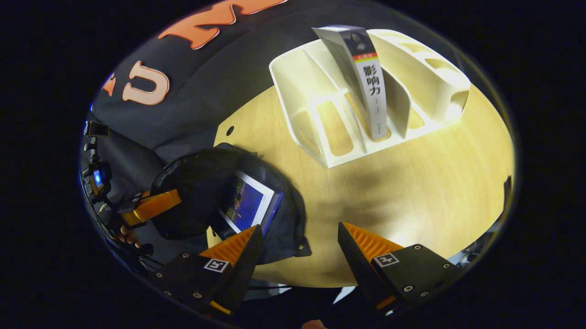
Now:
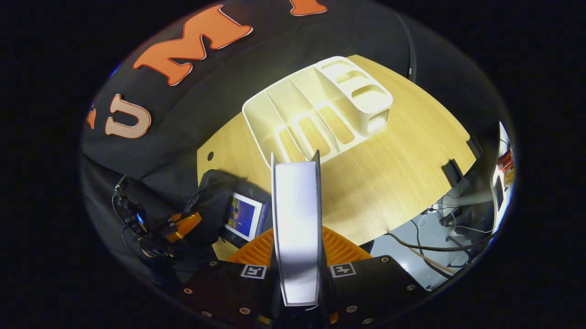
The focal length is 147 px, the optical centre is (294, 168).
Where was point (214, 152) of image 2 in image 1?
[234, 126]
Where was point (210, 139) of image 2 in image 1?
[234, 113]
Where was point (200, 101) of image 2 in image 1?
[225, 66]
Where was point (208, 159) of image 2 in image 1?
[227, 134]
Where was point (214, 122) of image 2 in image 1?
[241, 94]
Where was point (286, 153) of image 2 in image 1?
[324, 134]
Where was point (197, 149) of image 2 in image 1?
[219, 124]
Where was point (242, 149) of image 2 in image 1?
[267, 125]
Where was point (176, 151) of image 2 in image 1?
[195, 124]
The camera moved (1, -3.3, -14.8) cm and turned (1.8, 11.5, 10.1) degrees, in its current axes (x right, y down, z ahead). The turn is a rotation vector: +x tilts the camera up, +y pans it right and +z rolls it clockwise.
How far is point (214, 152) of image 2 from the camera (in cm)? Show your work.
In image 1: (234, 126)
Lens distortion: too large to triangulate
Estimated depth ≈ 67.4 cm
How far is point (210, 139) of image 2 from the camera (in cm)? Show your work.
In image 1: (234, 113)
Lens distortion: too large to triangulate
Estimated depth ≈ 72.9 cm
